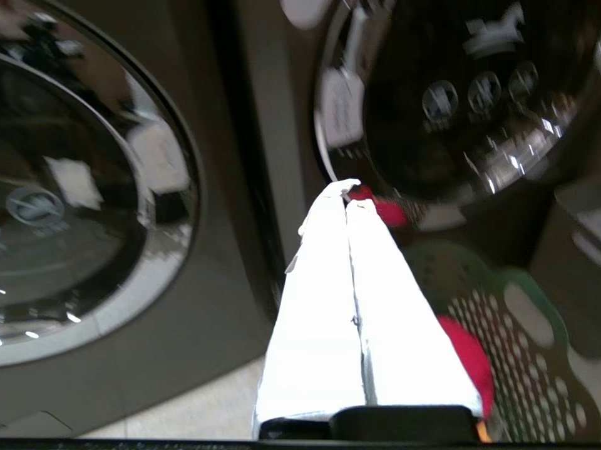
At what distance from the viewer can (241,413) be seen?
2.831 ft

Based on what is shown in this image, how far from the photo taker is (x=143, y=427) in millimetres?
861

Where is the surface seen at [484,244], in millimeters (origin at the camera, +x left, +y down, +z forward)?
(-402, 42, 879)

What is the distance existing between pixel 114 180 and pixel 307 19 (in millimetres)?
312

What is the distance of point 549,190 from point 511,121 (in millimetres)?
254

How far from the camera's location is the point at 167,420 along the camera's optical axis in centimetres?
86.7

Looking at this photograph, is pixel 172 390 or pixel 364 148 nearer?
pixel 364 148

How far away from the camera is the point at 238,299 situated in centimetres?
77.3

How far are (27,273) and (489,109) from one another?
73.1 centimetres

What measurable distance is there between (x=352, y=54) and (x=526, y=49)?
28.6 cm

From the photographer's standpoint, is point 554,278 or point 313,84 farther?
point 554,278

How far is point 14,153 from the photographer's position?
0.467 metres

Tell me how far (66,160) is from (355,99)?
0.370 meters

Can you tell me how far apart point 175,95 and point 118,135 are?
85mm

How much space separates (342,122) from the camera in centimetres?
55.9

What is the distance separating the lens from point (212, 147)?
0.558m

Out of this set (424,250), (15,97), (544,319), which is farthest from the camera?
(424,250)

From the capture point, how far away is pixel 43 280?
0.586 m

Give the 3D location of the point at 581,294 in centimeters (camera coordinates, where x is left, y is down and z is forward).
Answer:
(-58.0, 14.3, 82.3)

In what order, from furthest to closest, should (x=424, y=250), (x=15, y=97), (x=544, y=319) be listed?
(x=424, y=250)
(x=544, y=319)
(x=15, y=97)

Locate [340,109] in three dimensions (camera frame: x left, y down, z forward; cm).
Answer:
(-5.4, -15.5, 54.5)

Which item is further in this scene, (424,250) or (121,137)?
(424,250)

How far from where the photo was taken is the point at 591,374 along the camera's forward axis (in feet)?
2.801
